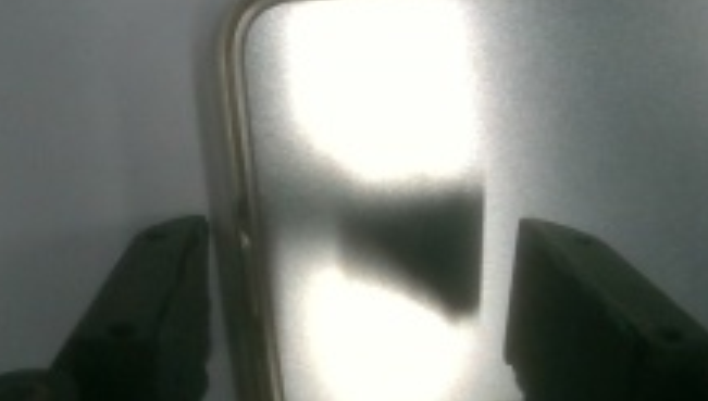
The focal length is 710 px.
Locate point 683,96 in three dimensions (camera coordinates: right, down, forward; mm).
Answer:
(55, -17, 124)

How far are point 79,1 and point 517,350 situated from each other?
0.075 m

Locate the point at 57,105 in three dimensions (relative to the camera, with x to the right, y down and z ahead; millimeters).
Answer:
(-41, -13, 96)

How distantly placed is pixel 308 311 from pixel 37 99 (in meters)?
0.051

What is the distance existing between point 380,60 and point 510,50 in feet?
0.070

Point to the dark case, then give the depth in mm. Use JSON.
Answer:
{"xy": [618, 154], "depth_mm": 123}

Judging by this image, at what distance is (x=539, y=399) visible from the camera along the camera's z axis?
0.291ft

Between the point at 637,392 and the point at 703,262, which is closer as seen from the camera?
the point at 637,392

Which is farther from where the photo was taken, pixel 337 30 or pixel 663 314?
pixel 337 30

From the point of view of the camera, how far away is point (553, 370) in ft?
0.281

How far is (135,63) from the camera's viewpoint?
0.098m

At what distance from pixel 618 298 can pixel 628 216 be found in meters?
0.055

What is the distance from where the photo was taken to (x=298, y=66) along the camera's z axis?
0.104 m

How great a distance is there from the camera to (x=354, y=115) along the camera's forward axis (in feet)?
0.354

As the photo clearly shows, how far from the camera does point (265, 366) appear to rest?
112 mm

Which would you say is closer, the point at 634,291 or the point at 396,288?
the point at 634,291

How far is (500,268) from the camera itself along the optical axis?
12.1 centimetres

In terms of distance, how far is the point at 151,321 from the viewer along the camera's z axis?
2.60 inches
